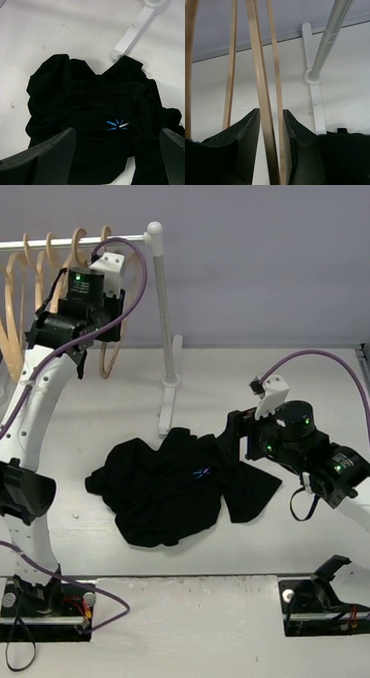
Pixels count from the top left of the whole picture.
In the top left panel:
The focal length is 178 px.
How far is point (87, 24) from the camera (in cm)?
49.3
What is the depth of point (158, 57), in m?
0.420
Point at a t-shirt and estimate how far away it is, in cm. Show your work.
Pixel: (87, 125)
Opposite edges: (92, 184), (124, 55)
Apparent size = √((124 − 92)² + (184 − 55)²) = 133 px
Physical size ≈ 28.7 cm
Depth = focal length × physical size / apparent size = 178 × 28.7 / 133 = 38.4 cm
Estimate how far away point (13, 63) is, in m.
0.520
